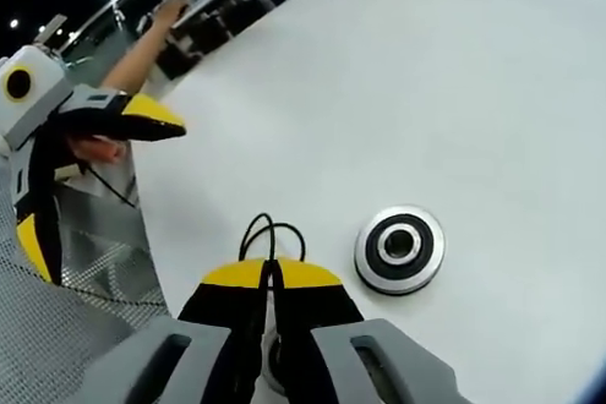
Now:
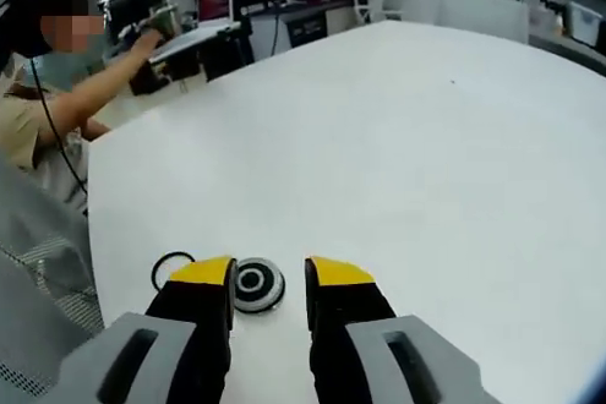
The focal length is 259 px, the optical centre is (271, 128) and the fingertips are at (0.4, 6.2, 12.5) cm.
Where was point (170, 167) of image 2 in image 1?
[225, 124]
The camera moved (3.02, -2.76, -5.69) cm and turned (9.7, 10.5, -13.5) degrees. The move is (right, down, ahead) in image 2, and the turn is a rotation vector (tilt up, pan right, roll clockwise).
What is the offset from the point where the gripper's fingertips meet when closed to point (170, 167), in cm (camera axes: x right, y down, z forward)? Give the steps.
Same point in image 1: (225, 124)
Lens distortion: too large to triangulate
Depth ~ 33.3 cm
Right of the camera ~ -13.7 cm
Down from the camera ~ 5.2 cm
From the fingertips = (right, down, depth) - fingertips = (-13.7, 5.2, 33.3) - (0.4, 6.2, 12.5) = (-14.1, -1.0, 20.8) cm
Would the fingertips close on that exact spot? no
